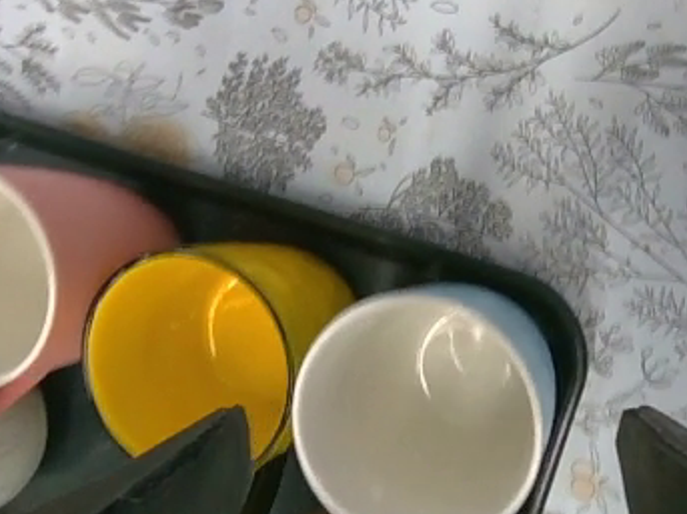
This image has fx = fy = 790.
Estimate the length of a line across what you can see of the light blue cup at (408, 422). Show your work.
Physical size ≈ 8.1 cm
Edge pixels: (312, 349), (519, 506)
Size in pixels = √((519 - 312)² + (506 - 349)²) = 260 px
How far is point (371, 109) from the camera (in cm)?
34.1
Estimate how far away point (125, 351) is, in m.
0.308
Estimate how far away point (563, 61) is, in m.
0.318
